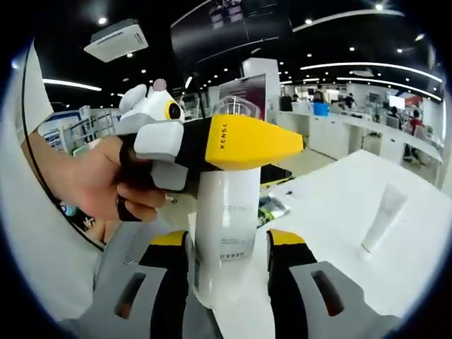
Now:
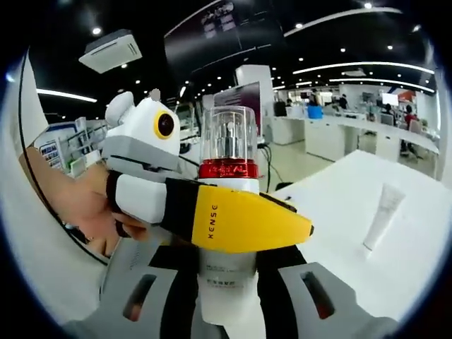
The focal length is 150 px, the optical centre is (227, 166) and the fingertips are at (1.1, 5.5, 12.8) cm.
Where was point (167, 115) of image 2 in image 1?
[175, 104]
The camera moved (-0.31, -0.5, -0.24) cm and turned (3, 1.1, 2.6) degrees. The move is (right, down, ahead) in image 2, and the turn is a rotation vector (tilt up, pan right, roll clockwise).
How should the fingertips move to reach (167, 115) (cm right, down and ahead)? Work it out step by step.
Same point in image 1: (175, 104)
Lens distortion: small
Corrected for the turn = (175, 104) rotated by (-3, -1.1, -2.6) degrees = (170, 115)
Shift in x = 170 − 167 = 3 px, too small to triangulate
Depth ≈ 13.5 cm
Right of the camera ≈ -6.0 cm
Down from the camera ≈ -5.2 cm
From the fingertips = (right, down, depth) − fingertips = (-6.0, -5.2, 13.5) − (1.1, 5.5, 12.8) = (-7.1, -10.7, 0.7) cm
Between the fingers? no
